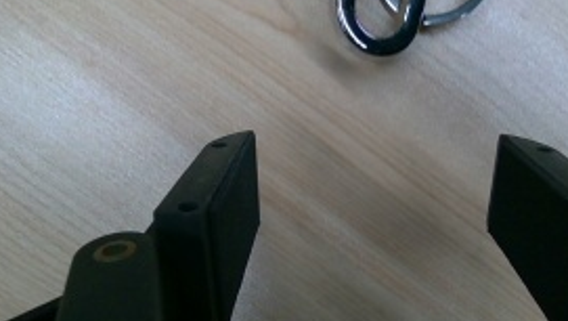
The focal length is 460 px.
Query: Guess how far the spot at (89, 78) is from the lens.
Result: Roughly 12.7 cm from the viewpoint.
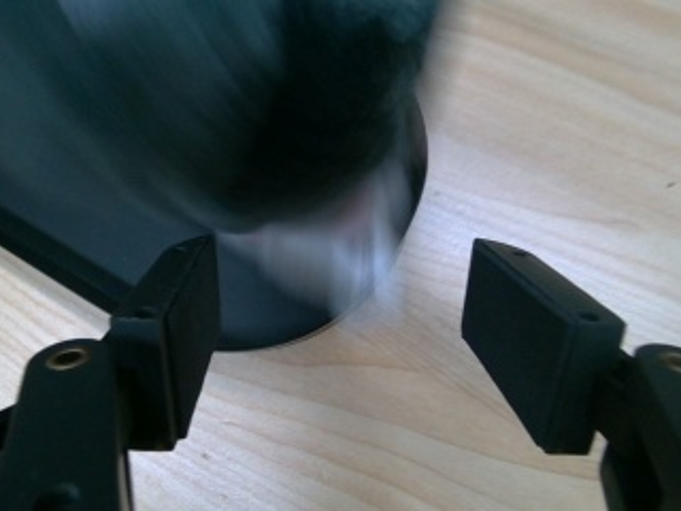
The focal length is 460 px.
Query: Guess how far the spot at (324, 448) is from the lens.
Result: Roughly 18.3 cm from the viewpoint.
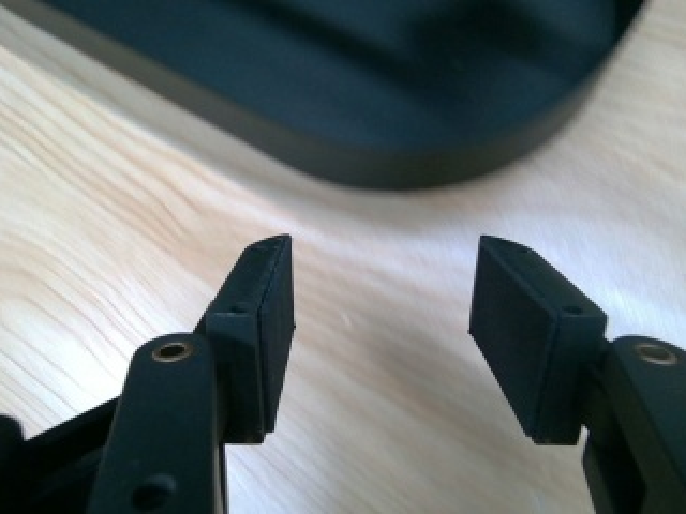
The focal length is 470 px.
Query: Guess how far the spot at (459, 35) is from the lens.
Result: Roughly 16.7 cm from the viewpoint.
